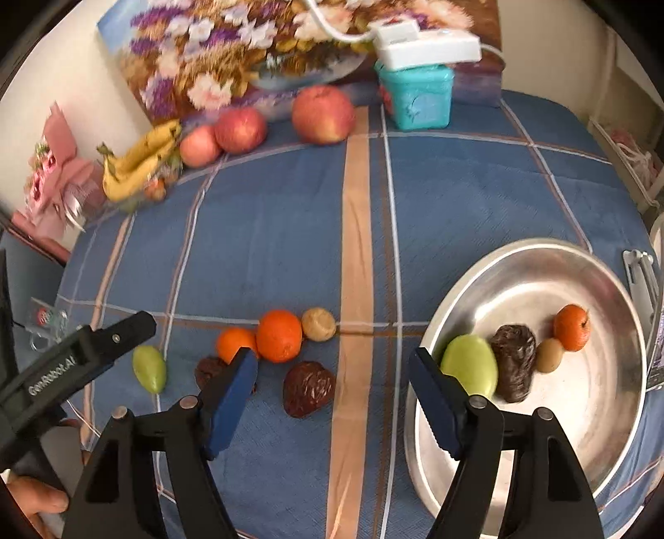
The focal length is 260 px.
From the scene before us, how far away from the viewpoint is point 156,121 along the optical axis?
30.5 centimetres

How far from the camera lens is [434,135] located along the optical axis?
238 millimetres

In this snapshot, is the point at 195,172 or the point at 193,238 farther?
the point at 195,172

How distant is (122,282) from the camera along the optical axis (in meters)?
0.291

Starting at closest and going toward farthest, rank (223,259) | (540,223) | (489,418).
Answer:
1. (489,418)
2. (540,223)
3. (223,259)

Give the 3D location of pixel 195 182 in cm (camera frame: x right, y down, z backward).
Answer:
(-20.1, -15.1, -31.7)

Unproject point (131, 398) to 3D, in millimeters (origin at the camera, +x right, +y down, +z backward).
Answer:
(-240, 136, -213)

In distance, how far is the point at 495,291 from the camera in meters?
0.158

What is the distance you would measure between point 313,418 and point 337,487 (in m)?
0.059

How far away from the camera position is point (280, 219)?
238 mm

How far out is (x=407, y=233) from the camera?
7.83 inches

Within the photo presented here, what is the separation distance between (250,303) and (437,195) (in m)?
0.193

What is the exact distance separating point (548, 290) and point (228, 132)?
0.394 m

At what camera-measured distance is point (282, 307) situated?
0.207 meters

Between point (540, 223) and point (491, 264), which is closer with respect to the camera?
point (491, 264)

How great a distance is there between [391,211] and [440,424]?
0.577 ft

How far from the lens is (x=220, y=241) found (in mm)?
253
